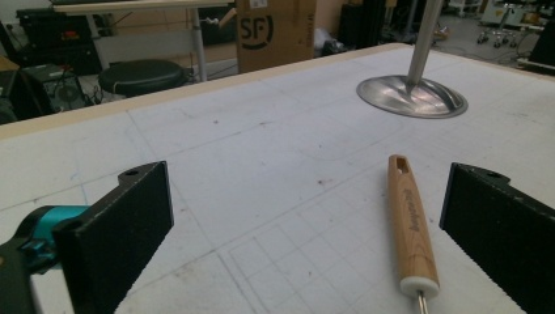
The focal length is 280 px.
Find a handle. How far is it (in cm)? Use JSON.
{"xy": [415, 254], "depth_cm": 16.6}
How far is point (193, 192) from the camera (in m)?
0.236
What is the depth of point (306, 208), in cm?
22.2
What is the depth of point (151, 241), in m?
0.081
